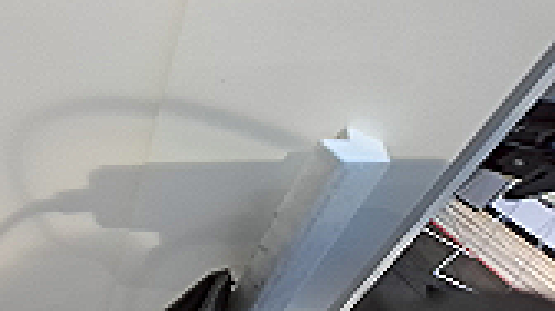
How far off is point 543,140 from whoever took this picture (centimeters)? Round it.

I'd estimate 32 cm.

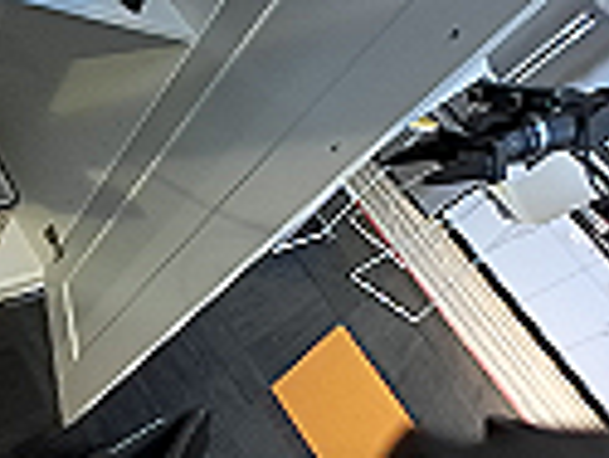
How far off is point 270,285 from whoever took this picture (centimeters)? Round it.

I'd estimate 182 cm.

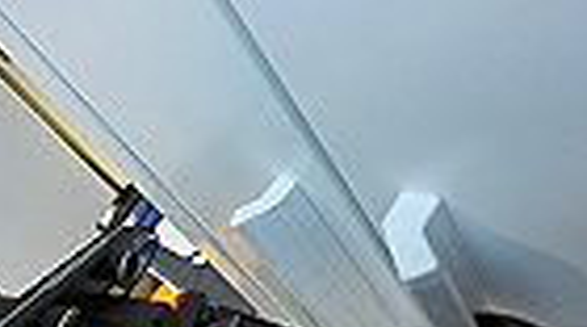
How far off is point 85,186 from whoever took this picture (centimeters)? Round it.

I'd estimate 193 cm.

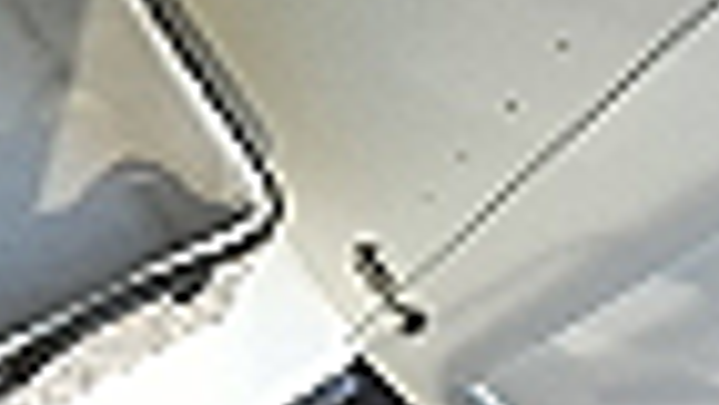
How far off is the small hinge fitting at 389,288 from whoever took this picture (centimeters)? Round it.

I'd estimate 79 cm.

